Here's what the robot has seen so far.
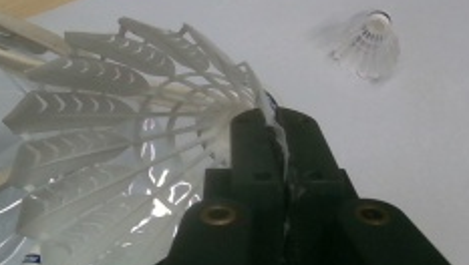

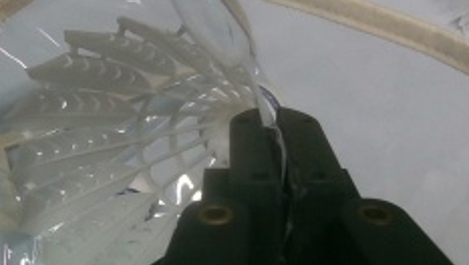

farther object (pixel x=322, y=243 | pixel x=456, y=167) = pixel x=456, y=167
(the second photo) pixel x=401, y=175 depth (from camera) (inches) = 13
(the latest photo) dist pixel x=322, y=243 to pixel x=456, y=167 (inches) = 12
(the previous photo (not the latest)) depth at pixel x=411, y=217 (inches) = 15
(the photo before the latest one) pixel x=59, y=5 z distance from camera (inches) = 17
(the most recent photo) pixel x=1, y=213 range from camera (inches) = 10
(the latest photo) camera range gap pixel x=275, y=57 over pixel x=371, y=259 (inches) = 12
